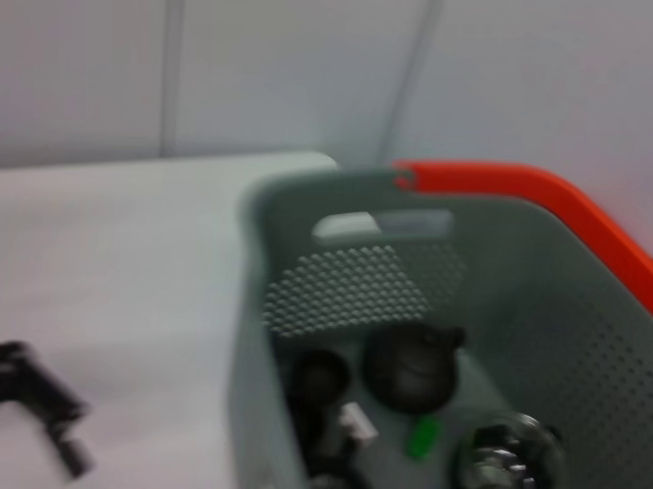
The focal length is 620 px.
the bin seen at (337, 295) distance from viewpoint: 50 centimeters
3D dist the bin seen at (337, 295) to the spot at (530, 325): 16 centimeters
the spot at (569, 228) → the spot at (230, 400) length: 28 centimeters
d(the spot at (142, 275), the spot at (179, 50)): 23 centimeters
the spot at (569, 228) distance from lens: 46 centimeters
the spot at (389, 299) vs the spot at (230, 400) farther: The spot at (389, 299)
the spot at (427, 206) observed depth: 46 centimeters
